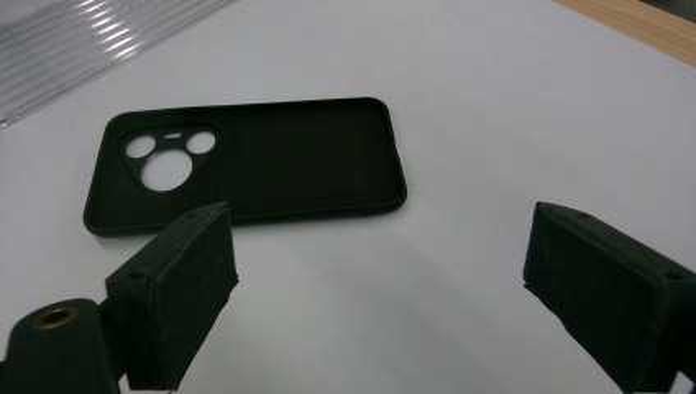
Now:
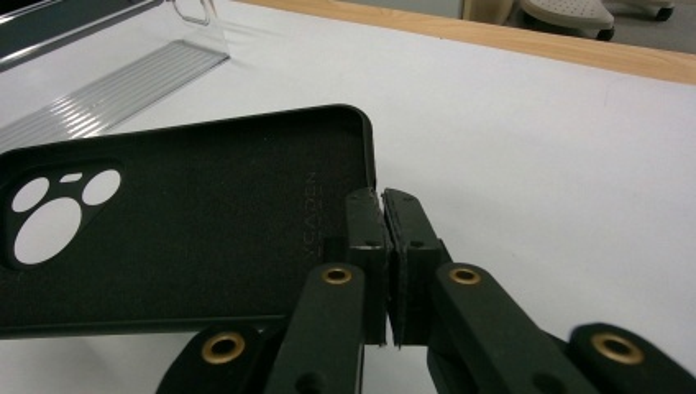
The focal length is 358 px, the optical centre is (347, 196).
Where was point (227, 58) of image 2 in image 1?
out of view
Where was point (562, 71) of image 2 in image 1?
[663, 70]
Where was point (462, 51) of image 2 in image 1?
[556, 20]
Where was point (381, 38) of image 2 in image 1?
out of view
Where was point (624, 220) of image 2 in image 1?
[694, 263]
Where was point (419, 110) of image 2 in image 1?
[503, 90]
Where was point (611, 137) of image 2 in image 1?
out of view
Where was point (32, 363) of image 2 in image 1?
hidden
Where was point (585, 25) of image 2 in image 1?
out of view
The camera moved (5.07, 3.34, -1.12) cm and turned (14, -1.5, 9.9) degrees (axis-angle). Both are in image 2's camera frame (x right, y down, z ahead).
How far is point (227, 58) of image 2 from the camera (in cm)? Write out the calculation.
In image 1: out of view, so can't triangulate
Depth ≈ 35.5 cm
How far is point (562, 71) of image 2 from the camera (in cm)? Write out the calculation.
In image 1: (663, 70)
Lens distortion: small
Without the rotation = (663, 70) rotated by (-14, 1.5, -9.9) degrees = (639, 111)
Disparity in x = 639 − 562 = 77 px
Pixels from centre = 639 − 347 = 292 px
Depth = (focal length × move right − pixels from centre × move ahead) ÷ disparity = (358 × 5.07 − 292 × (-1.12)) ÷ 77 = (1815.06 − (-327.04)) ÷ 77 = 2142.1 ÷ 77 = 27.8 cm
